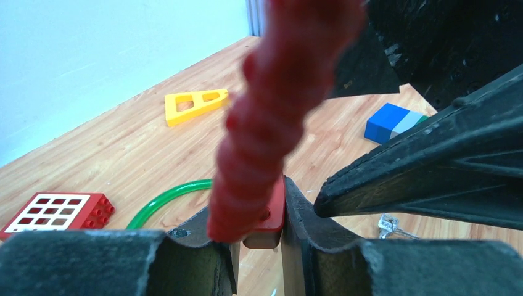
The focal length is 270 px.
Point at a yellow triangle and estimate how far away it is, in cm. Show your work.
Location: (208, 100)
Edge pixels: (165, 110), (224, 104)
Apparent span = sqrt((224 - 165)**2 + (110 - 104)**2) = 59 px
Actual span ~ 11.0 cm
Depth = focal length * actual span / apparent span = 270 * 11.0 / 59 = 50.3 cm
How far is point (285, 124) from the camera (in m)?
0.05
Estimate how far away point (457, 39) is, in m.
0.11
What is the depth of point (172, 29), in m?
0.63
